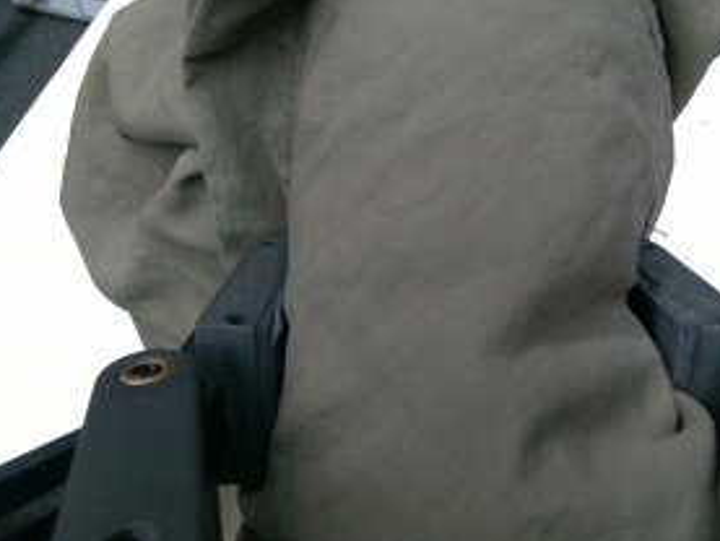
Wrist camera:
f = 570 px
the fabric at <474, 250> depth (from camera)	69 mm
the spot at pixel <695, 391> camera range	76 mm
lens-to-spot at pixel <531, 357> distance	67 mm
